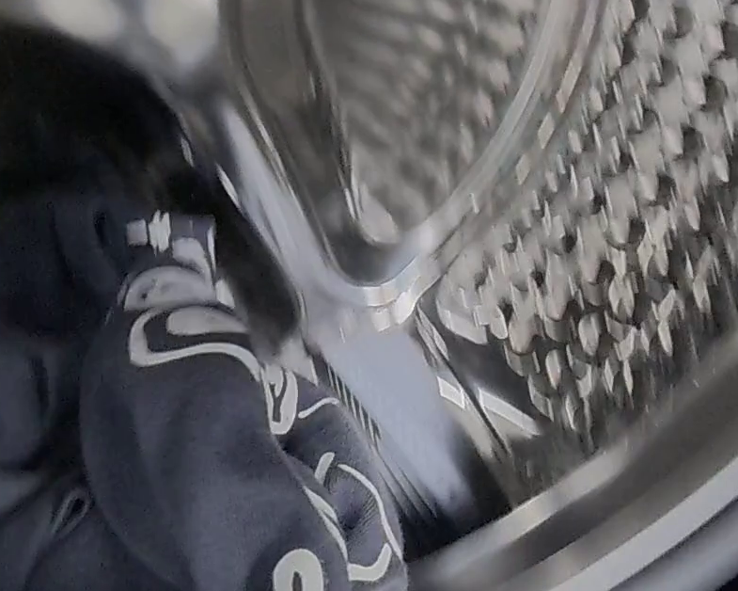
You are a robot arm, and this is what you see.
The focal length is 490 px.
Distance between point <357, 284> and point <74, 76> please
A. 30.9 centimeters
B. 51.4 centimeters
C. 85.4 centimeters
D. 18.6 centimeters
D
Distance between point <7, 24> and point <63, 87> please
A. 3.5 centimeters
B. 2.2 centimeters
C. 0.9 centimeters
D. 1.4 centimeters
A
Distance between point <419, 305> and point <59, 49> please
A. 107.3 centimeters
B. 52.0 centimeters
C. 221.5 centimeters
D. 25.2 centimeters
D
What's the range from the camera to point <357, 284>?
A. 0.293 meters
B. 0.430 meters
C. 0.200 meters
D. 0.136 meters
A
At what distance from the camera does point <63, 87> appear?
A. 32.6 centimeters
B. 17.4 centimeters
B
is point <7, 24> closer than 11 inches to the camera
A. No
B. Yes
B
